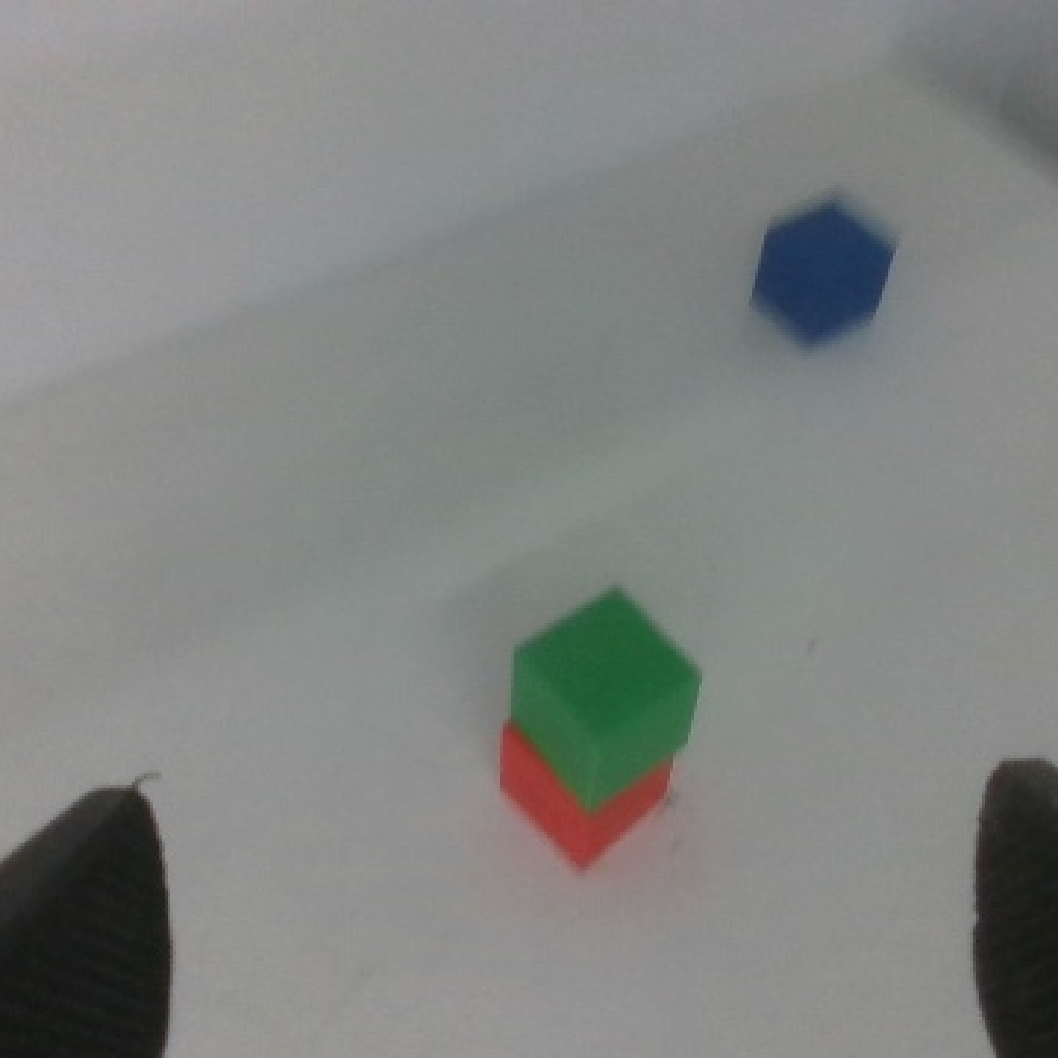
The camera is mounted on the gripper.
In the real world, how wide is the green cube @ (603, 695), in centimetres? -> Around 6.2 centimetres across.
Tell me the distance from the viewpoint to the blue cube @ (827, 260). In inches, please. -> It's roughly 28.0 inches from the lens.
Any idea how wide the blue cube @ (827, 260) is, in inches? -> Looks like 2.8 inches.
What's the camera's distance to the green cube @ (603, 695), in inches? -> That's 18.5 inches.
